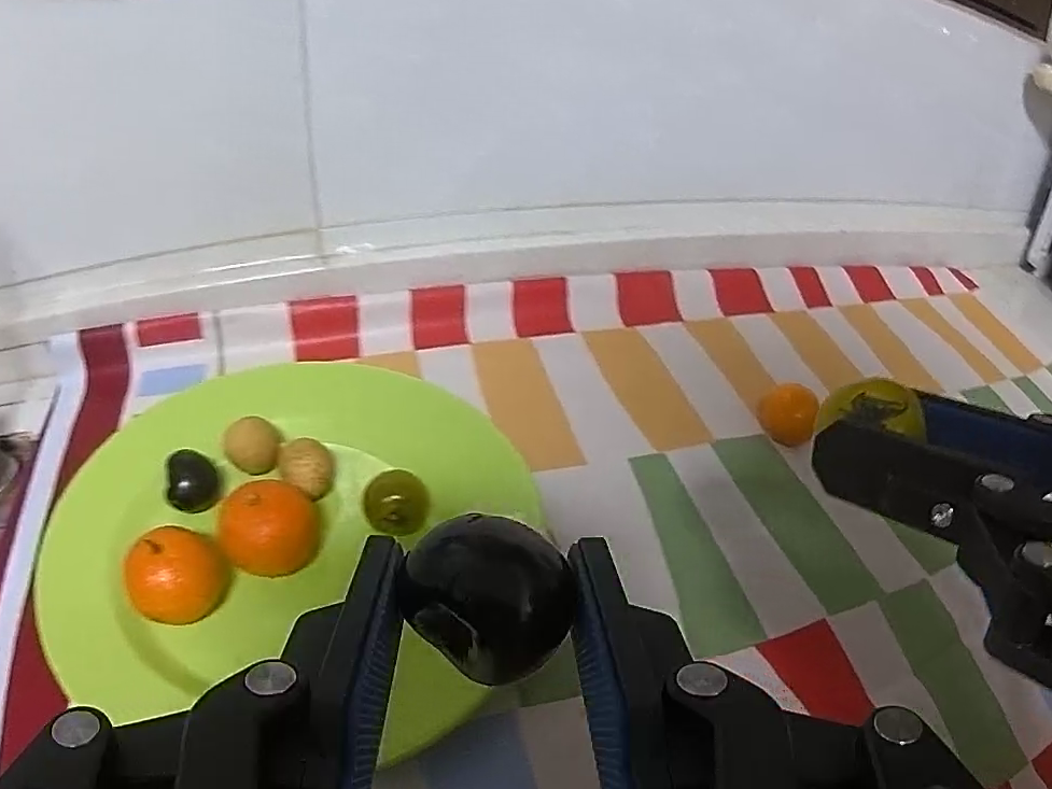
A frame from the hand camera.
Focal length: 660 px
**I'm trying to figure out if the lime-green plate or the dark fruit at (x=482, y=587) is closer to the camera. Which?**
The dark fruit.

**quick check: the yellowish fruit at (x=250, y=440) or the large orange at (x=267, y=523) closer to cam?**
The large orange.

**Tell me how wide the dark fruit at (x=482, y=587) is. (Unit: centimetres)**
2.9cm.

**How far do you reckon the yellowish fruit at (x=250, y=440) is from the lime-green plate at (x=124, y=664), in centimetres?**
11.7cm.

